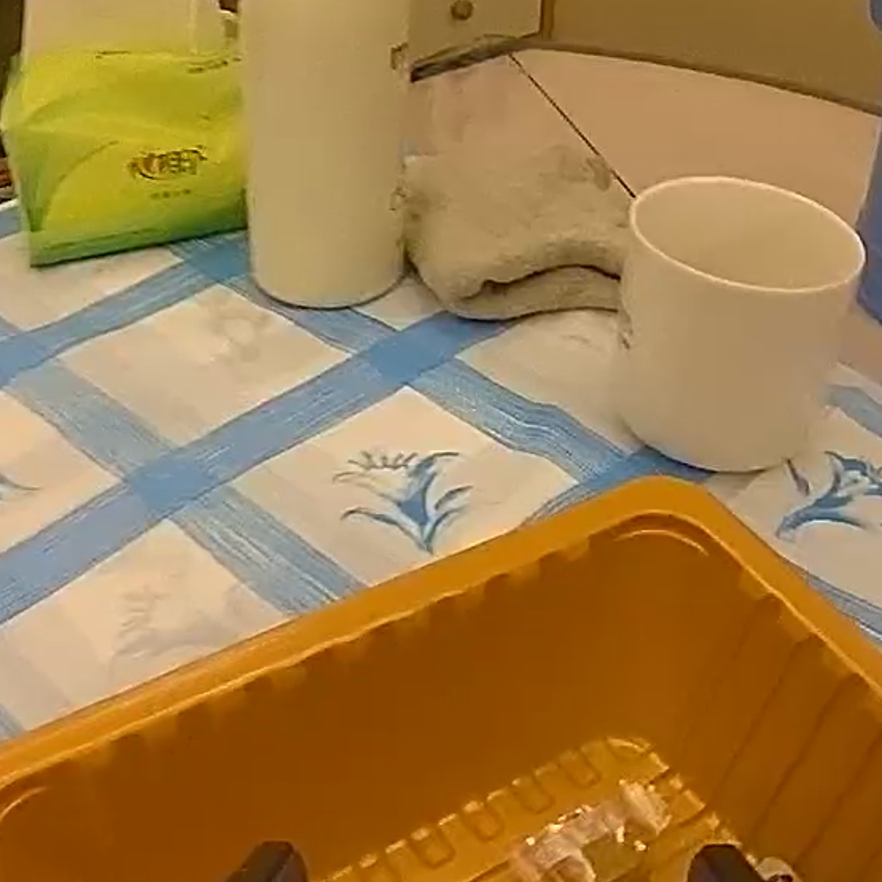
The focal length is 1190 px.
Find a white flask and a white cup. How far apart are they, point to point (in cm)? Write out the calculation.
White flask: at (320, 7), depth ≈ 40.5 cm
White cup: at (728, 387), depth ≈ 39.8 cm
Gap in the image plane ≈ 20.7 cm
Depth gap = 40.5 - 39.8 = 0.7 cm
Total distance = √(gap in the image plane² + depth gap²) = √(20.7² + 0.7²) = 20.7 cm
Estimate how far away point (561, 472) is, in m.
0.422
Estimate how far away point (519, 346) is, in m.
0.480
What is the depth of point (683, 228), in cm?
41.7
